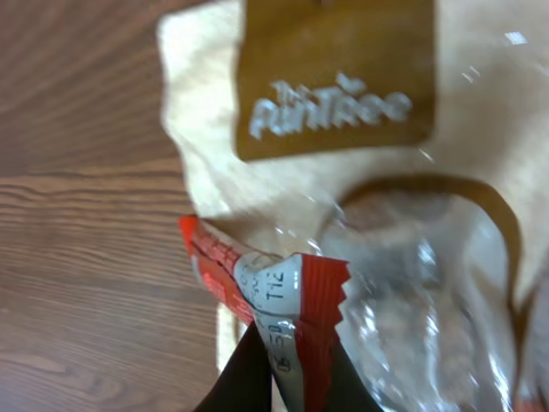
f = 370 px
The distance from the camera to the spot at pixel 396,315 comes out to 13.1 cm.
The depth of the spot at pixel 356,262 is 13.0 cm.
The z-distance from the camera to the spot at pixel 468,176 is 11.2 cm.
